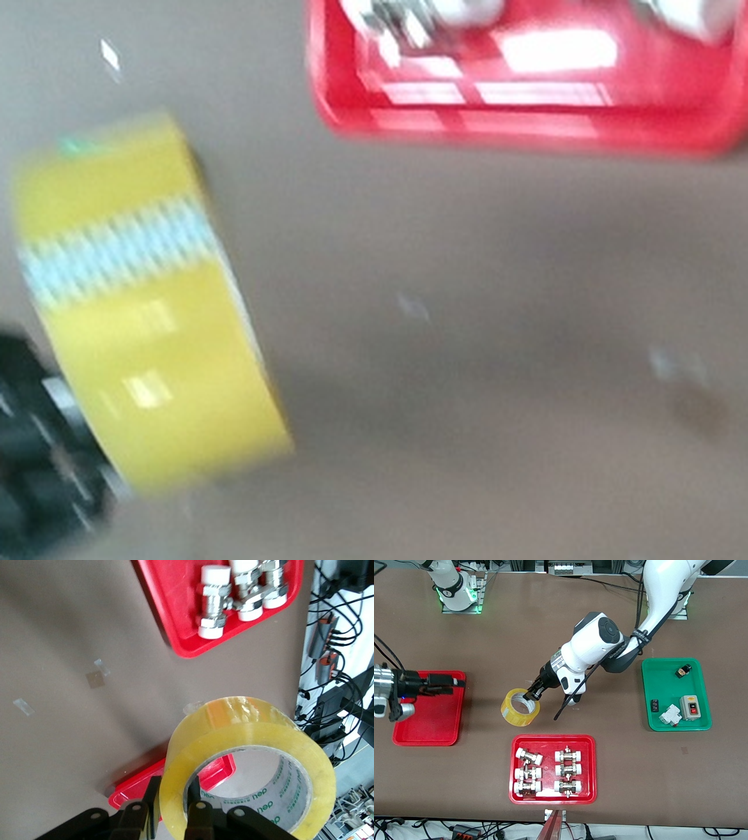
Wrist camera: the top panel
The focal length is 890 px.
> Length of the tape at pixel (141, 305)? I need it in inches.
4.8 inches.
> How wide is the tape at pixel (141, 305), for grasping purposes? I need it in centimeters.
It measures about 6.0 centimeters.
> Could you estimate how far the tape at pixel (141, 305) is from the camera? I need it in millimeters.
It's about 273 millimeters away.
